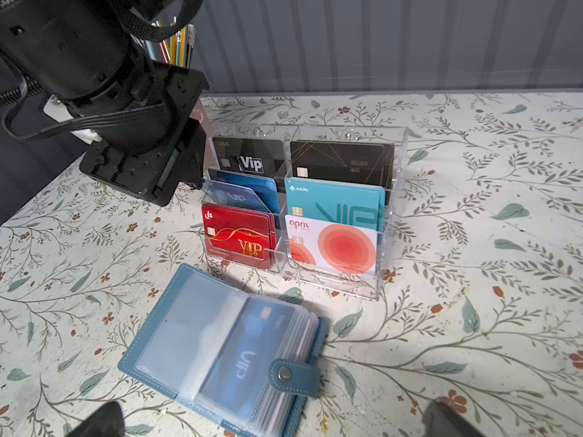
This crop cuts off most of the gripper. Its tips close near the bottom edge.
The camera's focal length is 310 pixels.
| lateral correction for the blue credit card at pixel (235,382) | left |
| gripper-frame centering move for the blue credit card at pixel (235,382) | 3cm left, 11cm down |
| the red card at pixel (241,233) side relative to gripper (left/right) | left |
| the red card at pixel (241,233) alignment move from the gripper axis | 3cm left, 5cm down |
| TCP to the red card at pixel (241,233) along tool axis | 23cm |
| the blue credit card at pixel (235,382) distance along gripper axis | 10cm |
